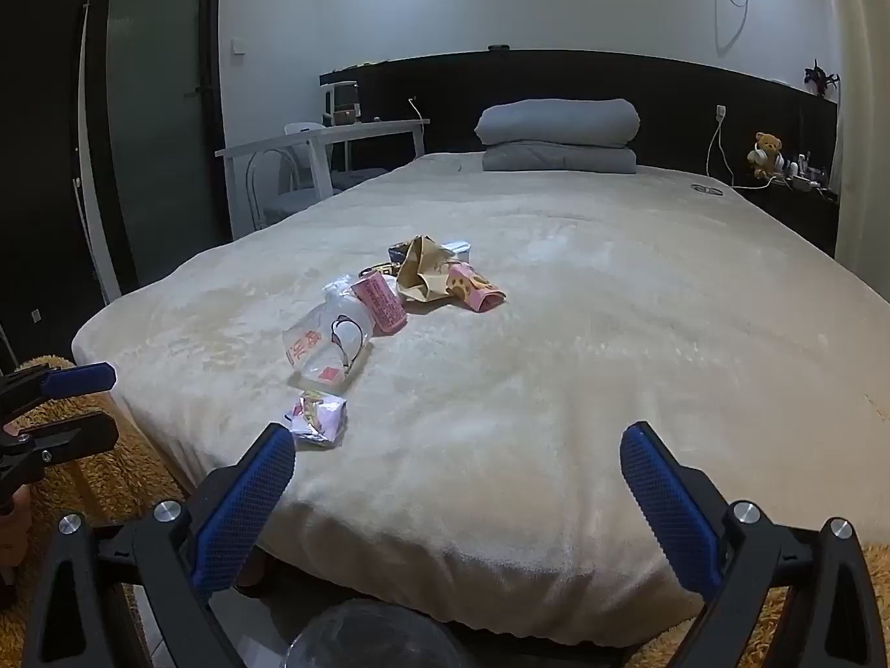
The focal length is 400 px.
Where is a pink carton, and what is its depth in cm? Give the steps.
Position in the image: (382, 303)
Endpoints: (362, 273), (397, 330)
Size in pixels = √((397 - 362)² + (330 - 273)²) = 67 px
Physical size ≈ 7.2 cm
Depth = focal length × physical size / size in pixels = 400 × 7.2 / 67 = 43.0 cm
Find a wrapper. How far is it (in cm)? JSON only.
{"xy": [318, 419], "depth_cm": 30.7}
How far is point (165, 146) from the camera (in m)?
1.23
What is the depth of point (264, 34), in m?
1.53
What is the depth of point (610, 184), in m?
1.22
